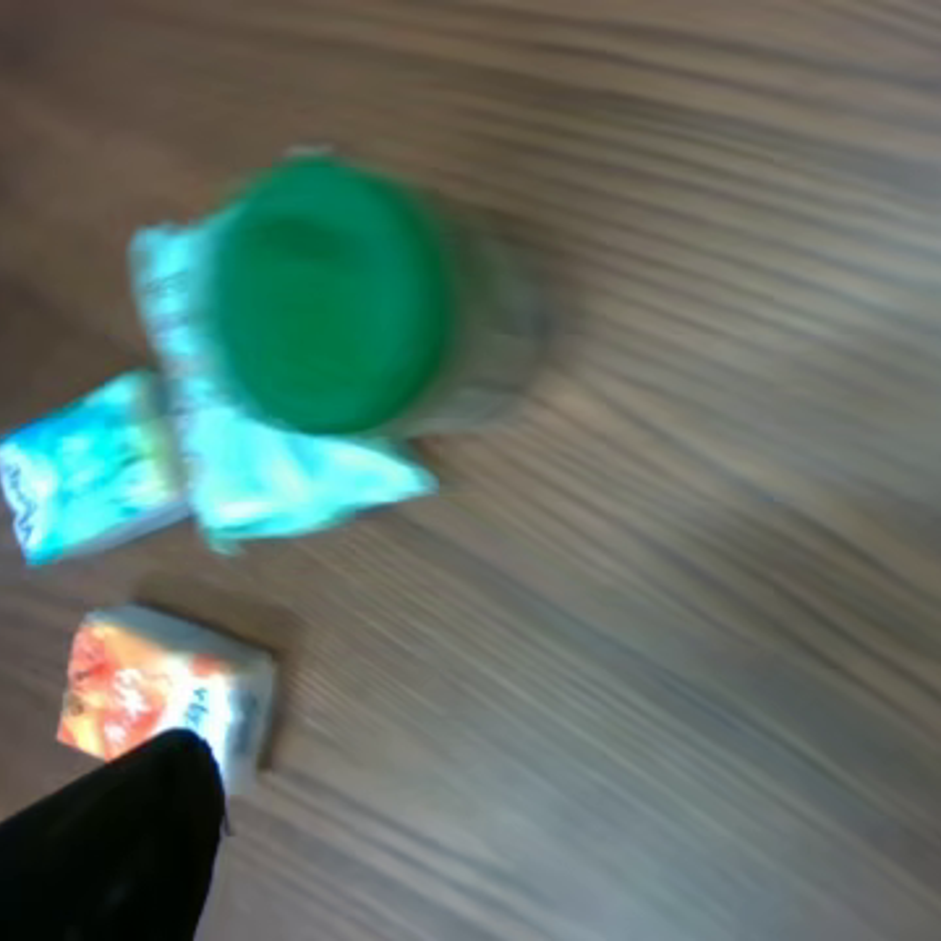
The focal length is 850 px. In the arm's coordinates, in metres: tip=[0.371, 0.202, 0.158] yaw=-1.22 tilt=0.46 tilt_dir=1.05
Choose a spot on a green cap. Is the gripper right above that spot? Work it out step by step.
Green cap: at (330, 252)
Going straight down, the gripper lands at: (770, 542)
Gap right in the image ≈ -0.092 m
Gap up in the image ≈ 0.075 m
Image right, in the arm's axes = (cos(yaw), sin(yaw)) = (cos(-1.22), sin(-1.22)) = (0.344, -0.939)
Image up, in the arm's axes = (-sin(yaw), cos(yaw)) = (0.939, 0.344)
Move = gap right * image right + gap up * image up = -0.092 * (0.344, -0.939) + 0.075 * (0.939, 0.344) = (0.039, 0.112) m
New position = tip + move = (0.371, 0.202) + (0.039, 0.112) = (0.410, 0.314) m
Length of the move = sqrt(0.039^2 + 0.112^2) = 0.119 m
Lined up (within 0.02 m)? 0.119 >= 0.02, so no
